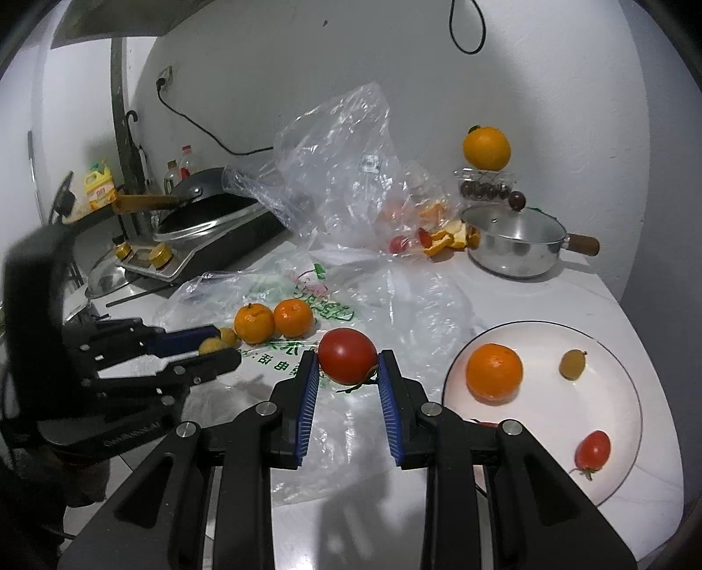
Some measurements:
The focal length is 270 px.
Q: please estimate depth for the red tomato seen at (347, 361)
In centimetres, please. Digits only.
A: 11.0
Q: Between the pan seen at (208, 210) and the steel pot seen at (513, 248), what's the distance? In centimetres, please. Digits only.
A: 51.9
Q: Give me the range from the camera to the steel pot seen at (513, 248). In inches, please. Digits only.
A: 11.6
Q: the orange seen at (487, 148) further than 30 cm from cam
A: yes
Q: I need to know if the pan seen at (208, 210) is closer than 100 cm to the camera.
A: yes
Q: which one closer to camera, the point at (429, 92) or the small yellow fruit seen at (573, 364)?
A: small yellow fruit seen at (573, 364)
